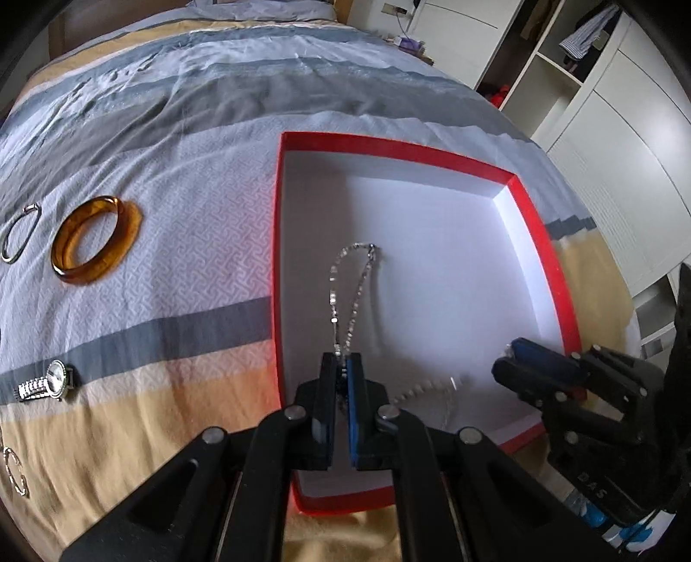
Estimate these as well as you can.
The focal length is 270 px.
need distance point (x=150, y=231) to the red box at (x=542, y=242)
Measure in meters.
0.292 meters
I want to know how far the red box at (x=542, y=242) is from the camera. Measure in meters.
0.169 meters
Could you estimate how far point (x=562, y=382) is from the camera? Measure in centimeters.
9.8 centimeters
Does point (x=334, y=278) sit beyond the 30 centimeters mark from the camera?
No
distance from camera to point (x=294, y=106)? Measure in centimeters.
22.8 centimeters
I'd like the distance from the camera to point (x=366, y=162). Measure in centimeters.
17.5 centimeters
